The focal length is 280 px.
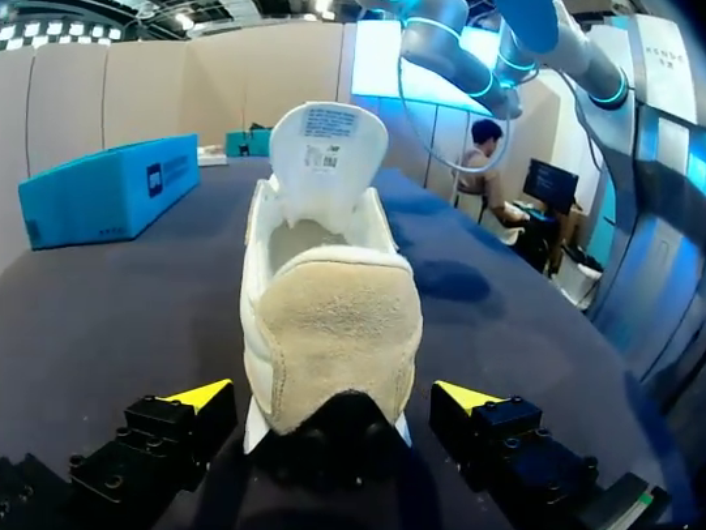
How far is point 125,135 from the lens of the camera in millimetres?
1557

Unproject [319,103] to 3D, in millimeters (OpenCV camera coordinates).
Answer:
(-19, -98, 146)

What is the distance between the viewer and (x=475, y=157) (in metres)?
1.662

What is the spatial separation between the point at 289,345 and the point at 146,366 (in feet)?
0.534

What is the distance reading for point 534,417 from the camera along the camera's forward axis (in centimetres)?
6.0

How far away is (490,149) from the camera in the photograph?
1.620 m

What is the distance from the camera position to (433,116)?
1900 millimetres

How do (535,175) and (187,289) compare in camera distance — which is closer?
(187,289)

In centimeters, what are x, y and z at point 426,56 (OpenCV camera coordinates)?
(13.6, -37.2, 37.8)

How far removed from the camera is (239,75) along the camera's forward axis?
1.855m

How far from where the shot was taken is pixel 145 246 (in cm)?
31.0

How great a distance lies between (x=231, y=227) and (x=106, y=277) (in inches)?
7.95

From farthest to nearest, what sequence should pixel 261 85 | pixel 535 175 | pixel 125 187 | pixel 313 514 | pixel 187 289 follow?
pixel 535 175 → pixel 261 85 → pixel 125 187 → pixel 187 289 → pixel 313 514

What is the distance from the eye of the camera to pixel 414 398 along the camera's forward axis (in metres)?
0.170

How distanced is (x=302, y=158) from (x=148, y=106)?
2.668m

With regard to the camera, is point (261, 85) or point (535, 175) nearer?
point (261, 85)

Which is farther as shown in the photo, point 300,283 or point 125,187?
point 125,187

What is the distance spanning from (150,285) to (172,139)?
1.208 ft

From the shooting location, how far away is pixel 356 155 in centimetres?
17.5

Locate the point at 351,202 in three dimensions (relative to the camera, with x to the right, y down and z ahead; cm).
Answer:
(-0.1, -4.3, 18.8)

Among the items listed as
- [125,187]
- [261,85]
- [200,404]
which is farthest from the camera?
[261,85]

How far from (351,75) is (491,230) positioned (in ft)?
5.342

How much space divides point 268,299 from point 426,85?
78.40 inches
